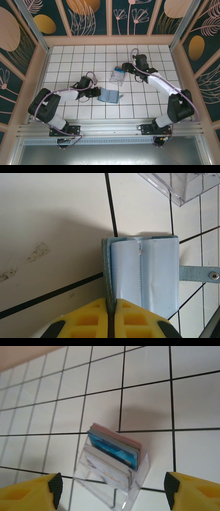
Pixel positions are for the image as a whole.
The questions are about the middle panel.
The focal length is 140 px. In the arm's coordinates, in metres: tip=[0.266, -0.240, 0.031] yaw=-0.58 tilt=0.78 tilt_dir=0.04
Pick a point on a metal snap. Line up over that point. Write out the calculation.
Metal snap: at (214, 275)
Where the gripper would land: (93, 297)
Gap right in the image ~ 0.126 m
Gap up in the image ~ 0.010 m
Image right, in the arm's axes = (cos(yaw), sin(yaw)) = (cos(-0.58), sin(-0.58)) = (0.836, -0.548)
Image up, in the arm's axes = (-sin(yaw), cos(yaw)) = (0.548, 0.836)
Move = gap right * image right + gap up * image up = 0.126 * (0.836, -0.548) + 0.010 * (0.548, 0.836) = (0.111, -0.061) m
New position = tip + move = (0.266, -0.240) + (0.111, -0.061) = (0.377, -0.301) m
Length of the move = sqrt(0.111**2 + (-0.061)**2) = 0.127 m
Lined up before moving (within 0.02 m)? 0.127 >= 0.02, so no
